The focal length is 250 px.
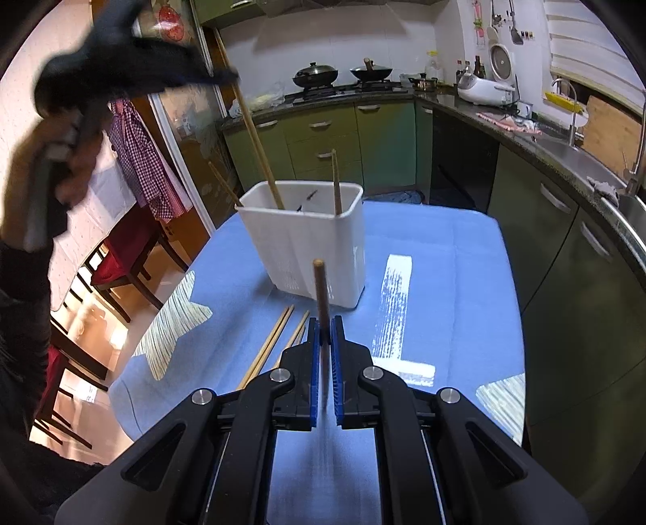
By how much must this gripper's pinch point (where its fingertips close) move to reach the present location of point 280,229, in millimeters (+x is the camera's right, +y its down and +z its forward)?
(-45, -77, 135)

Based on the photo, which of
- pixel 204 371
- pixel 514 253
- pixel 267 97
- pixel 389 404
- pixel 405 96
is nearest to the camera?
pixel 389 404

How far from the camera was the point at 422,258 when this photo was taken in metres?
0.374

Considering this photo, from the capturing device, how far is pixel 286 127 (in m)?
1.380

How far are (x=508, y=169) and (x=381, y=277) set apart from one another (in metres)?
0.687

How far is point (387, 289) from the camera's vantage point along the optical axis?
0.345 meters

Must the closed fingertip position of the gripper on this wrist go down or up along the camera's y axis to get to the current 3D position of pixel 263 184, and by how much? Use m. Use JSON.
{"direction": "up", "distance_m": 0.142}

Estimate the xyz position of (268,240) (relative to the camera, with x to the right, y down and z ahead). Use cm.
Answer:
(-6.2, -3.1, 28.9)

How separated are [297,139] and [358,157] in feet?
1.409

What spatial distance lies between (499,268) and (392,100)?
1.391 metres

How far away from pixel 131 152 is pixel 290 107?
962mm

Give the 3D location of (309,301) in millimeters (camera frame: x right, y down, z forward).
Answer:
(-17, 50, 355)

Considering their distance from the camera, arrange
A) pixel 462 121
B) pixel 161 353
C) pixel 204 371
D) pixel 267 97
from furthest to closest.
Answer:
pixel 267 97, pixel 462 121, pixel 161 353, pixel 204 371

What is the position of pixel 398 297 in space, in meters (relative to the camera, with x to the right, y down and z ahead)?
(0.108, 0.043, 0.332)

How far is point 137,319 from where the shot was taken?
1.390 meters

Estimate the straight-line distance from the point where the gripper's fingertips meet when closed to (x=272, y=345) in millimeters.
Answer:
207

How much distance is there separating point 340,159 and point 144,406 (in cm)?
165.0

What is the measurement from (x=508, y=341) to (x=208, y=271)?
0.511m

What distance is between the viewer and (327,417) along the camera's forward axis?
9.28 inches

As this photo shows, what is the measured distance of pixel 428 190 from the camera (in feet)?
4.806

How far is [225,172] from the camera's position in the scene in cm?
148.1

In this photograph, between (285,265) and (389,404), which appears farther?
(285,265)

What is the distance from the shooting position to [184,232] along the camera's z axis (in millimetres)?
1289

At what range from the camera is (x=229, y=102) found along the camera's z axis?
4.882 ft

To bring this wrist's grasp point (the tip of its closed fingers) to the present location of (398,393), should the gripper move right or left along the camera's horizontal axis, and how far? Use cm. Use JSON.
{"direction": "right", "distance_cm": 2.3}

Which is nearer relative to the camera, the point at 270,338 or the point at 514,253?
the point at 270,338

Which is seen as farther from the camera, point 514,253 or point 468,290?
point 514,253
